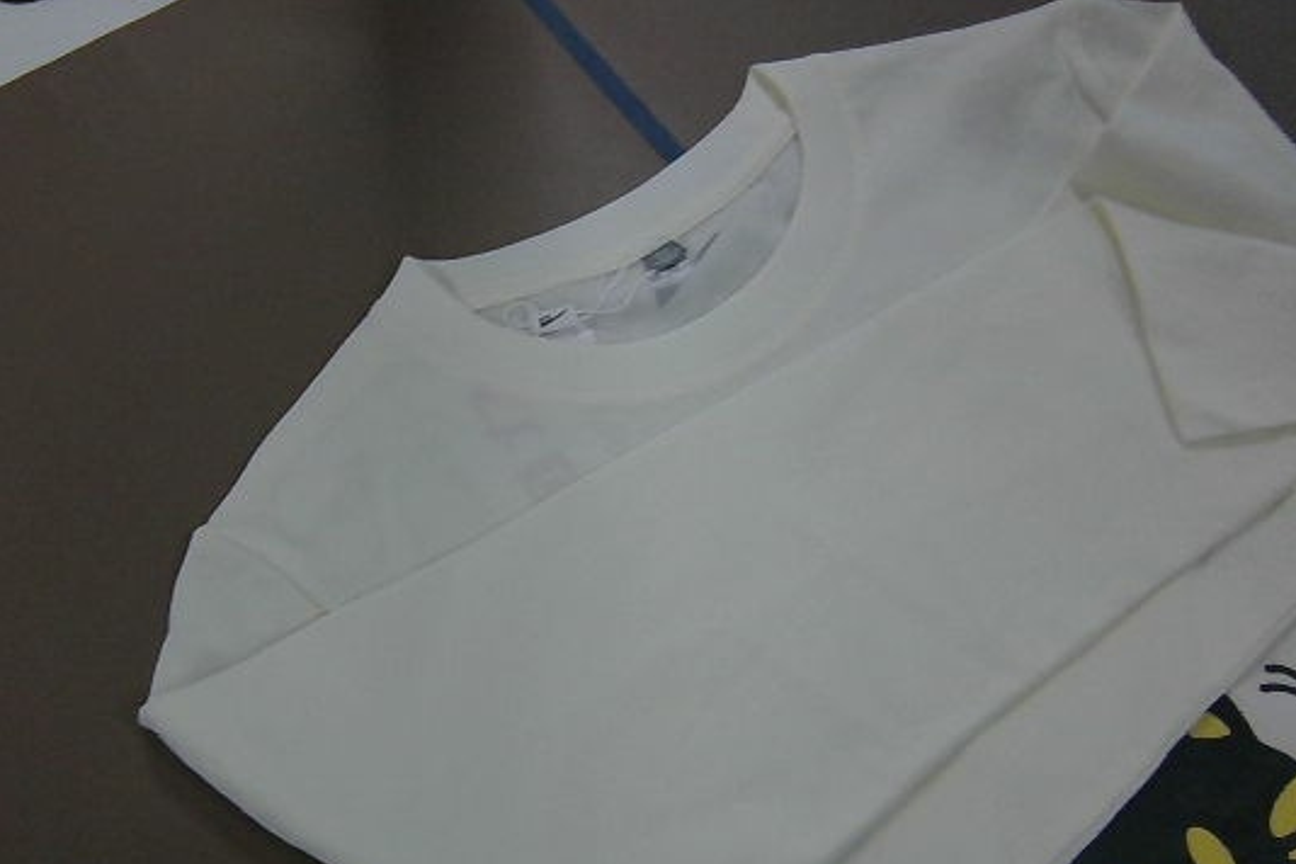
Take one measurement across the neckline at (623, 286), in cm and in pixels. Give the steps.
Real size ≈ 17.5 cm
Opposite edges: (466, 373), (853, 160)
Size in the image = sqrt((853 - 466)^2 + (373 - 160)^2) = 442 px
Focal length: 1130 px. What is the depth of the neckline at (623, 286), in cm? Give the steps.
Distance from the camera = focal length * real size / size in the image = 1130 * 17.5 / 442 = 44.7 cm
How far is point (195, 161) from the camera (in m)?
0.457
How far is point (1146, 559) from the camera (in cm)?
37.1
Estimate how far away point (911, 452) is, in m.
0.391
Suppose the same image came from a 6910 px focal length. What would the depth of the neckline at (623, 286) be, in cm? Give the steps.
Distance from the camera = focal length * real size / size in the image = 6910 * 17.5 / 442 = 273.6 cm
